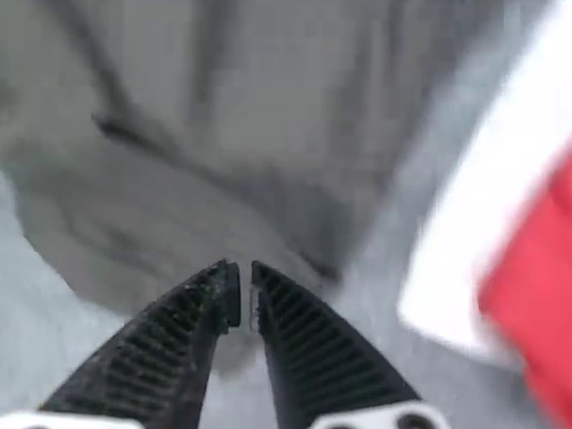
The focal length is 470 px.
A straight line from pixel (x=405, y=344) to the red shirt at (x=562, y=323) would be 70 millimeters long.
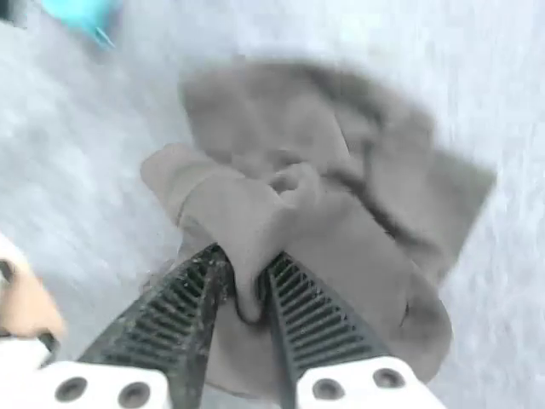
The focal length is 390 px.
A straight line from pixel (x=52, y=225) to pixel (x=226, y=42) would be 161 millimeters long.
